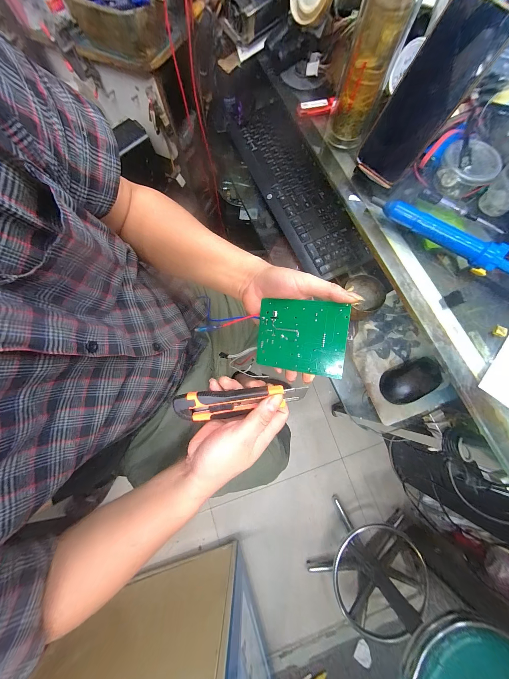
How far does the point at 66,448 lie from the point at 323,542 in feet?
4.04

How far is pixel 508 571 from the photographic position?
0.71m

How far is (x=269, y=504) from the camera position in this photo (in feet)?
3.42

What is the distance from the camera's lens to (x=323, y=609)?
1026 mm

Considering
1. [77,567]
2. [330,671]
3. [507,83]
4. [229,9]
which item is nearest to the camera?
[77,567]

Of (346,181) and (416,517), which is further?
(416,517)

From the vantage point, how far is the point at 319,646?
3.355 feet

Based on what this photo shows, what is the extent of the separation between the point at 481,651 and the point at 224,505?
0.85m

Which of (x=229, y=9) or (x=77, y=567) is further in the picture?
(x=229, y=9)

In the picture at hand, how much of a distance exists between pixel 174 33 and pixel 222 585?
1.50m

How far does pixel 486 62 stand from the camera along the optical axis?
25.9 centimetres

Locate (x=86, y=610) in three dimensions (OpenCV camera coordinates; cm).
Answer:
(-18.5, 29.7, 24.8)

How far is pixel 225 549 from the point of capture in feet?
3.04

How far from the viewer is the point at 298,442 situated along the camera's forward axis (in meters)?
1.10

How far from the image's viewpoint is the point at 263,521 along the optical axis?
1.03 metres

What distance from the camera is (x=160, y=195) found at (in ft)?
1.10

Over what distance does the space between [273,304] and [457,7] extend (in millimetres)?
384

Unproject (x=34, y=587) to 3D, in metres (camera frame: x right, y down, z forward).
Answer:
(-0.217, 0.244, 0.223)

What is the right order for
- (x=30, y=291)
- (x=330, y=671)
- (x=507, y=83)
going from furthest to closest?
1. (x=330, y=671)
2. (x=507, y=83)
3. (x=30, y=291)

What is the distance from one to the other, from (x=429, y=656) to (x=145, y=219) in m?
1.05

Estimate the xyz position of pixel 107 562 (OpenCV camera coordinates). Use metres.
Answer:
(-0.162, 0.245, 0.249)

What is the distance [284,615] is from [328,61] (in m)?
1.86

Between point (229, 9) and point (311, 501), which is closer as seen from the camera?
point (229, 9)
